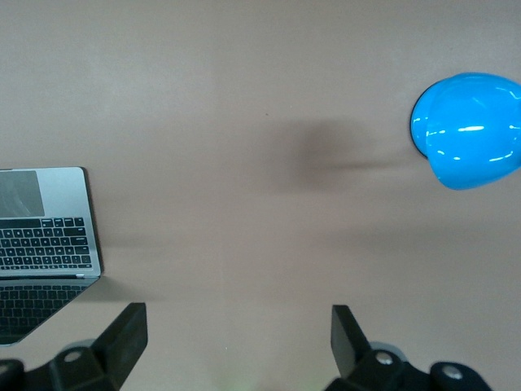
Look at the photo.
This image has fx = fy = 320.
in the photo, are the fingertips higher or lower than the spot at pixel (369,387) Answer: higher
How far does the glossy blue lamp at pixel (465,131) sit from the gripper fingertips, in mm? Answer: approximately 274 mm
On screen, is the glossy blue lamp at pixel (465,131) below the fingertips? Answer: no
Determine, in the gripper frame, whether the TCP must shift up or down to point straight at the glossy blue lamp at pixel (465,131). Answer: up
